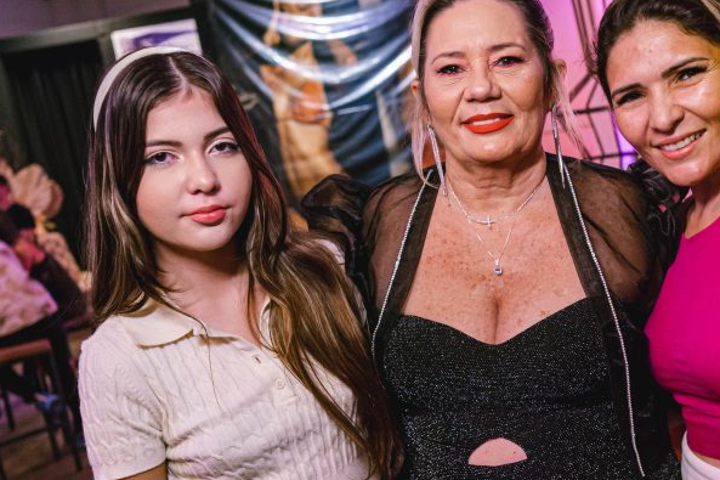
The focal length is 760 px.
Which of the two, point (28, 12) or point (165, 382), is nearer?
point (165, 382)

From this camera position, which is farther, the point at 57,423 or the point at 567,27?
the point at 567,27

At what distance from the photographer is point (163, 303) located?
4.28 ft

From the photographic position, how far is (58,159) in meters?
11.2

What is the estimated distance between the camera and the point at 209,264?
139 centimetres

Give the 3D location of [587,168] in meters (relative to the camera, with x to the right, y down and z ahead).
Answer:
(0.47, -0.15, 1.53)

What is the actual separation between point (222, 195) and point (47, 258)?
16.8 feet

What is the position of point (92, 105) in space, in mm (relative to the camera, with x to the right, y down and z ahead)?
(-444, -226, 1344)

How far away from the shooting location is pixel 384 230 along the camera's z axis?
1599 millimetres

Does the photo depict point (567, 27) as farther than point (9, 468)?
Yes

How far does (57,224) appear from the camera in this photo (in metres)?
10.7

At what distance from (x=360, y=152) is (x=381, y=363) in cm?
629

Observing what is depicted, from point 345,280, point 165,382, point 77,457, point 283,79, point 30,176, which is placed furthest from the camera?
point 30,176

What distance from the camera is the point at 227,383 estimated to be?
1.24 m

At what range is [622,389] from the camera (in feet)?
4.27

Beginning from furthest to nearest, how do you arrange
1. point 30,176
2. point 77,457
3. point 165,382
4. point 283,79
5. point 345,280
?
point 30,176 > point 283,79 > point 77,457 > point 345,280 > point 165,382

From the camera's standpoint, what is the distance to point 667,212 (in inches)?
55.2

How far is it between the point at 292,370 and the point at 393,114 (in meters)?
6.37

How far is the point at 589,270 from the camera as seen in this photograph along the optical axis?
1368 millimetres

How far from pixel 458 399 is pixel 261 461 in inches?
14.6

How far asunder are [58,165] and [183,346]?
10.7 m

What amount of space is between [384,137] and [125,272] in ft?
20.7

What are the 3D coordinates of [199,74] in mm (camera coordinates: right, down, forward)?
(-261, -273, 1302)
